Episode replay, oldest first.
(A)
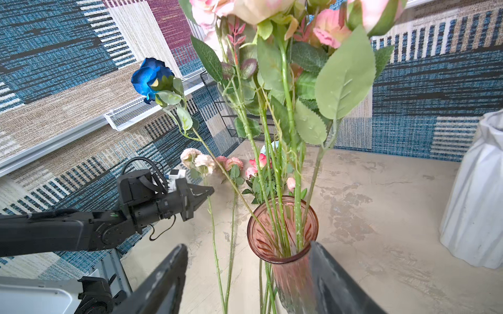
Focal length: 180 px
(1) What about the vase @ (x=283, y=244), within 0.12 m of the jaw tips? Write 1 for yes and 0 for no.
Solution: 0
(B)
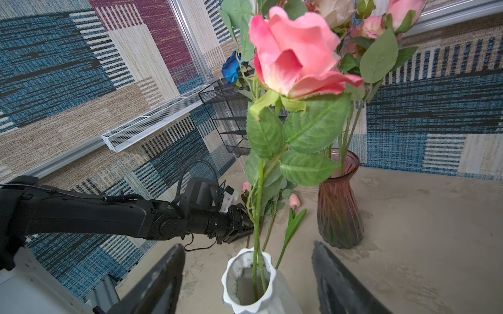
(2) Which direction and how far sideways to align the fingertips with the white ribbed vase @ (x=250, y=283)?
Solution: right: 0.001 m
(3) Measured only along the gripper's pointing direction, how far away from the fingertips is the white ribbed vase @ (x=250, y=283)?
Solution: ~0.083 m
